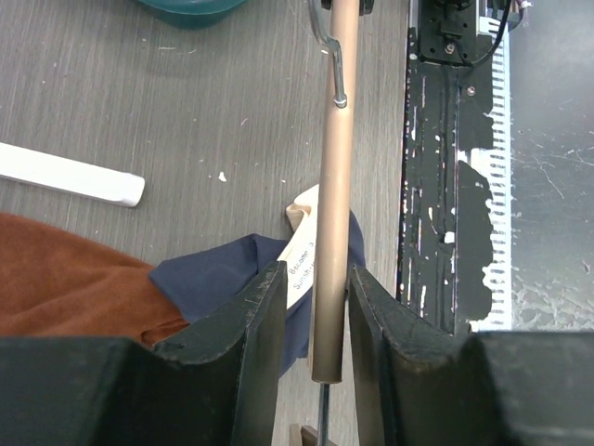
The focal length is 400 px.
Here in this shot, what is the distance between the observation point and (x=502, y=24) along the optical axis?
475 millimetres

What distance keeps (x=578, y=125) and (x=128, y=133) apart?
1.700ft

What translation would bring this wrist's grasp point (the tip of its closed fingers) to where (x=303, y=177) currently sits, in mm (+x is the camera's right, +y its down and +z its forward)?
(1, -66, 278)

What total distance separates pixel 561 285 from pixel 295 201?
0.314m

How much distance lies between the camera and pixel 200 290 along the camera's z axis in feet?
1.112

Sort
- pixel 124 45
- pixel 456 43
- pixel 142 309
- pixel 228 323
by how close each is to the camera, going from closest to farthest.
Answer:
pixel 228 323 < pixel 142 309 < pixel 124 45 < pixel 456 43

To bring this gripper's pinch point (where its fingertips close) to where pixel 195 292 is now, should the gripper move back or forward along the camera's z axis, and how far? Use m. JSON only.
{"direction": "forward", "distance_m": 0.187}

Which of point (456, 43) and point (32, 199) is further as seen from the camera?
point (456, 43)

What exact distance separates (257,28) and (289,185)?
7.21 inches

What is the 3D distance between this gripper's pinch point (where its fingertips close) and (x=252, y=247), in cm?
24.4

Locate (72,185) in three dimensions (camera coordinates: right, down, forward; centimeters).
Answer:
(-20.8, -3.5, 38.4)

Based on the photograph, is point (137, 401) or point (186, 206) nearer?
point (137, 401)

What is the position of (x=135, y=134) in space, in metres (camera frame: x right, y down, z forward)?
(-0.163, -0.090, 0.418)

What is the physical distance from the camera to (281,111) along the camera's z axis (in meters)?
0.437

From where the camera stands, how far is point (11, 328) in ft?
1.183

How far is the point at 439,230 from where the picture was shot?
1.416 feet

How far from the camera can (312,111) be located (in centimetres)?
44.1

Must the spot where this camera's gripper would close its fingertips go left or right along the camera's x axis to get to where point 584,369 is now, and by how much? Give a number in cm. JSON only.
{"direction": "right", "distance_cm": 1.7}

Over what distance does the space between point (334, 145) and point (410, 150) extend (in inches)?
13.01

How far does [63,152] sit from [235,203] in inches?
6.89

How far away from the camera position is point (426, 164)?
44.2 cm

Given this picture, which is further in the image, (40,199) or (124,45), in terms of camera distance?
(124,45)

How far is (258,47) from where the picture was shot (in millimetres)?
447

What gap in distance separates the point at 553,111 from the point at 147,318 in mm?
503

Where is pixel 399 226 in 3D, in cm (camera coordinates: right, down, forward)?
(11.2, 0.4, 43.2)

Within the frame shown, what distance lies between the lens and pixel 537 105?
46.7 cm

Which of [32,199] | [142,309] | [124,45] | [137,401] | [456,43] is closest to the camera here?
[137,401]
